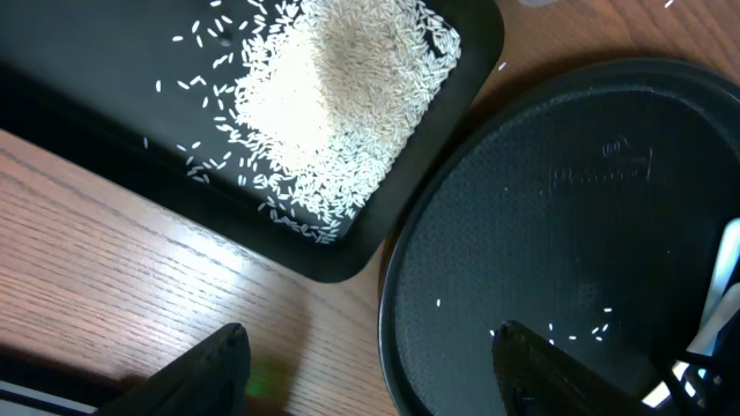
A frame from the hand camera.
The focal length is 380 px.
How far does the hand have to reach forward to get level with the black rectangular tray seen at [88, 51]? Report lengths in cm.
about 15.3 centimeters

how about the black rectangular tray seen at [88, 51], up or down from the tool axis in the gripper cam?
up

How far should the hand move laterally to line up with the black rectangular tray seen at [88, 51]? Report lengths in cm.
left: 15.8 centimeters

